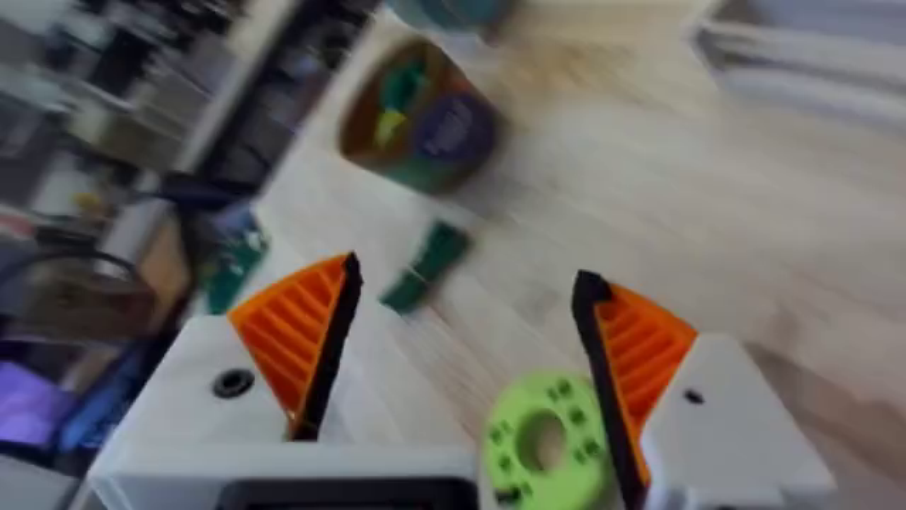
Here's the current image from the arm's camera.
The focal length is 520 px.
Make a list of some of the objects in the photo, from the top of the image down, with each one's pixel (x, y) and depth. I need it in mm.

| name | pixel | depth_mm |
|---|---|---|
| purple object | [459, 126] | 461 |
| teal container | [450, 129] | 458 |
| dark green cable bundle | [443, 244] | 452 |
| purple object | [31, 408] | 1543 |
| green and yellow object | [579, 478] | 281 |

